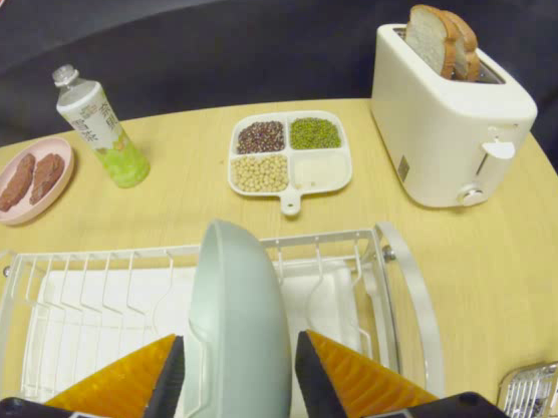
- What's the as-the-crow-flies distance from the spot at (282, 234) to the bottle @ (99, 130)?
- around 26.8cm
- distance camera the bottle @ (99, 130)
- around 34.3cm
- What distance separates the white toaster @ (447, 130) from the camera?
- around 26.7cm
